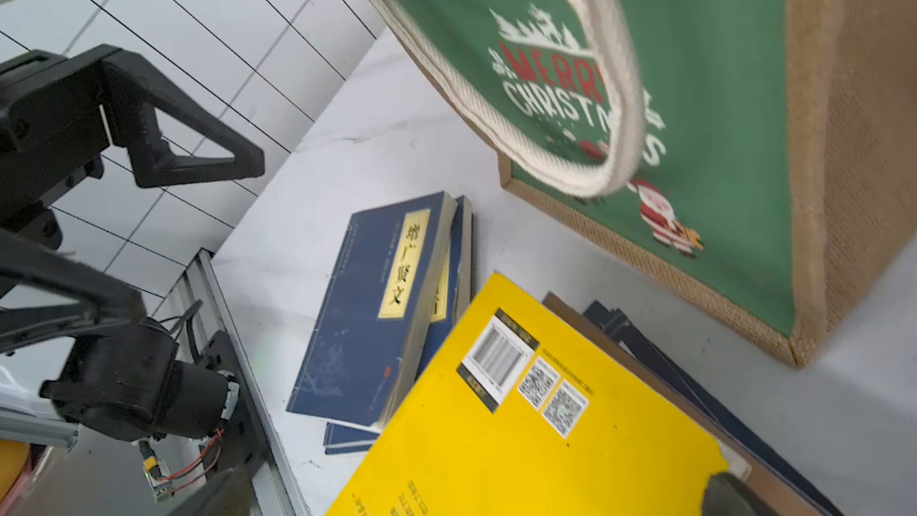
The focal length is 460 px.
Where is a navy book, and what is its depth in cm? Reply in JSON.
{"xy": [366, 344], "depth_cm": 37.1}
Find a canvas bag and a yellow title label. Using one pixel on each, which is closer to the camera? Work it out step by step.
Canvas bag: pixel (728, 31), depth ≈ 12.4 cm
Yellow title label: pixel (416, 221), depth ≈ 40.3 cm
Depths: 12.4 < 40.3
Closer: canvas bag
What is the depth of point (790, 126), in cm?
13.2
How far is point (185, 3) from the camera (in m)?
0.589
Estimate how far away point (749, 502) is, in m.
0.083
